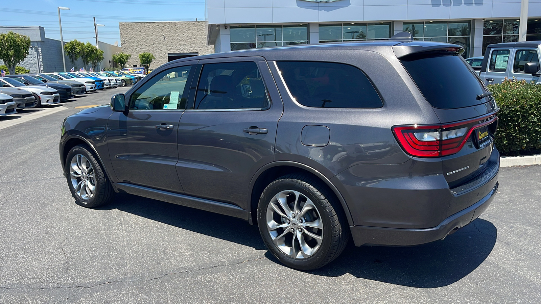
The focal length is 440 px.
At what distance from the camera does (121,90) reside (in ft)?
114

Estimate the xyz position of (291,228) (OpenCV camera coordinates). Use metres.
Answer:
(0.18, 0.65, 3.74)

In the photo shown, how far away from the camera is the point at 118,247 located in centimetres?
435

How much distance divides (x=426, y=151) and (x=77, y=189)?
437 cm

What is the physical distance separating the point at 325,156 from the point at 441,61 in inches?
48.9

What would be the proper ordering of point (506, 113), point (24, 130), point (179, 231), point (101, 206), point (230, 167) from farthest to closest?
point (24, 130) → point (506, 113) → point (101, 206) → point (179, 231) → point (230, 167)

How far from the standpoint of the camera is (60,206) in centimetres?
562

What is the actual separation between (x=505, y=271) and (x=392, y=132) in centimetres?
166

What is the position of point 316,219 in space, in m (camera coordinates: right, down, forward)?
(0.38, 0.55, 3.59)

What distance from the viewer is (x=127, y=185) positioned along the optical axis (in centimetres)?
502

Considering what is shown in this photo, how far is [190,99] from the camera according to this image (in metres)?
4.40

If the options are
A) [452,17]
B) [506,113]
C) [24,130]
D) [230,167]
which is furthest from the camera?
[452,17]

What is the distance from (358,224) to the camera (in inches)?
132

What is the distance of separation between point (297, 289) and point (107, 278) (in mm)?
1593

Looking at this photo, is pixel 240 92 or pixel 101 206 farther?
pixel 101 206

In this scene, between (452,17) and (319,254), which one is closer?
(319,254)

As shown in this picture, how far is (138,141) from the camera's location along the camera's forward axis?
4.73 metres

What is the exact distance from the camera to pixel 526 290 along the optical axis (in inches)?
132

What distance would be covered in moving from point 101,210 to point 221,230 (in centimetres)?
175

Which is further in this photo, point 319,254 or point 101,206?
point 101,206

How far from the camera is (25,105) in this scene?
18.2 meters

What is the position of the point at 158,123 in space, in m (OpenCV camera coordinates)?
(-1.15, -0.30, 4.54)

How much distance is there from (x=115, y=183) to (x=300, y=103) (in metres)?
2.68
